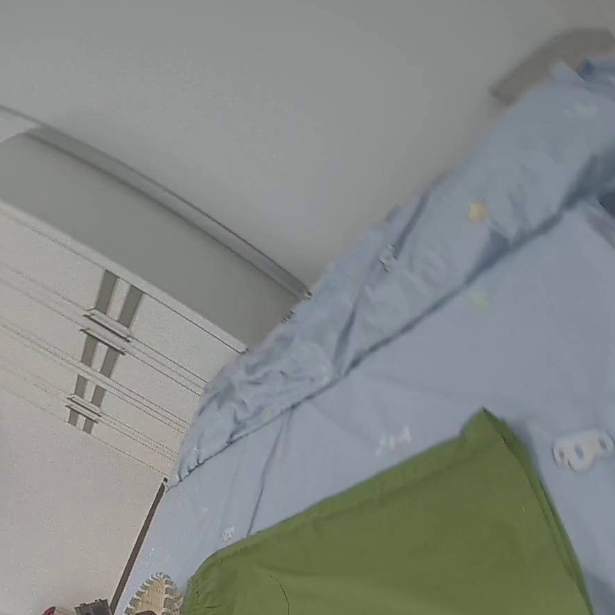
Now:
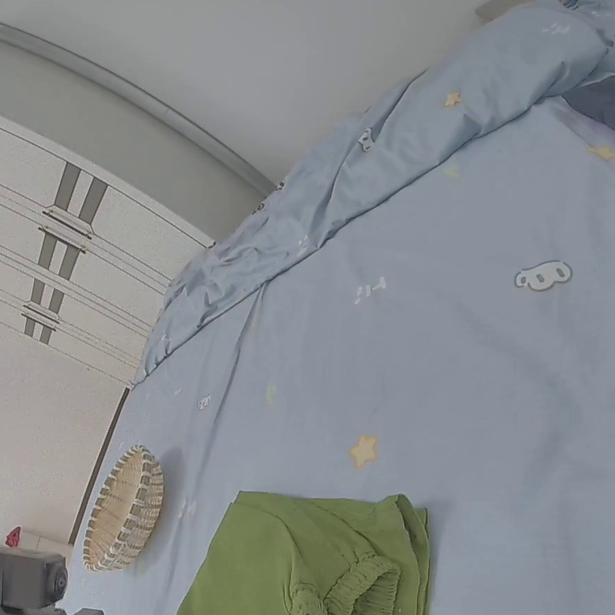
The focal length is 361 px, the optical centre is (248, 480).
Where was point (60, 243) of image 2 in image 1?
[101, 344]
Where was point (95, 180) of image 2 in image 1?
[132, 287]
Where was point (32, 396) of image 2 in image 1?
[75, 480]
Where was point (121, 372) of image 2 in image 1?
[160, 464]
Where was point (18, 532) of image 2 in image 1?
[52, 612]
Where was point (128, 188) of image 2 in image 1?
[164, 297]
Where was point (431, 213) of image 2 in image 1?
[457, 348]
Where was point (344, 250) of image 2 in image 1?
[368, 384]
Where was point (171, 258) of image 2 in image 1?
[206, 362]
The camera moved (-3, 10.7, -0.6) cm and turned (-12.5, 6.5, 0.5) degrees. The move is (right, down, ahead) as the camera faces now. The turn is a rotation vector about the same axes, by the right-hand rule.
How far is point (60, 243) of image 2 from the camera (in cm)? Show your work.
In image 1: (101, 344)
Lens distortion: too large to triangulate
Estimated depth ~ 136.6 cm
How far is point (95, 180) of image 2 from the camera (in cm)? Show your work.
In image 1: (132, 287)
Lens distortion: too large to triangulate
Estimated depth ~ 104.8 cm
